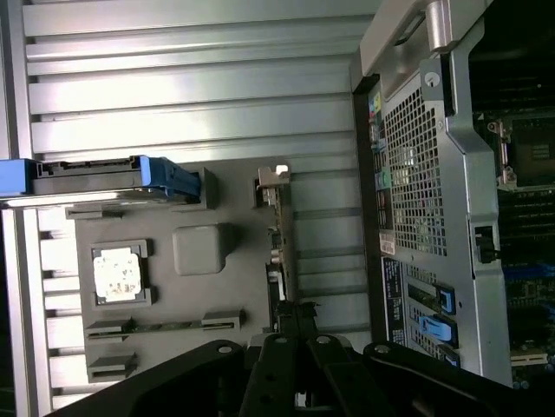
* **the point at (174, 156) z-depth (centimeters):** 34.8
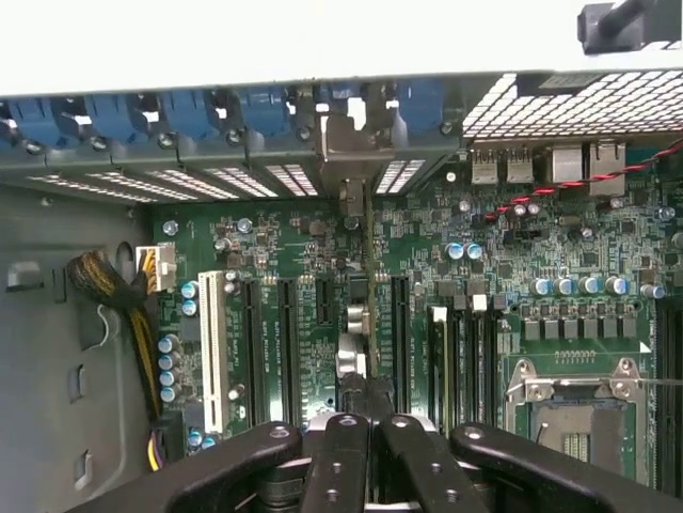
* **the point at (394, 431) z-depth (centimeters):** 10.5
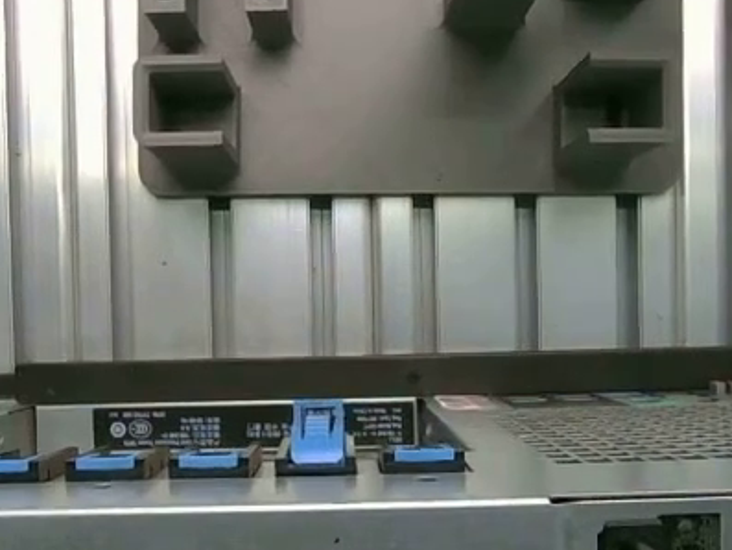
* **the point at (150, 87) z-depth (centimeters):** 24.7
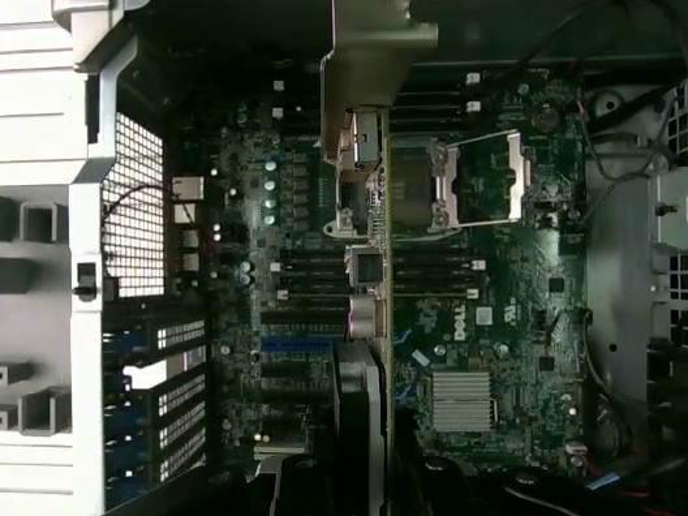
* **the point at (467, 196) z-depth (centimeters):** 38.9
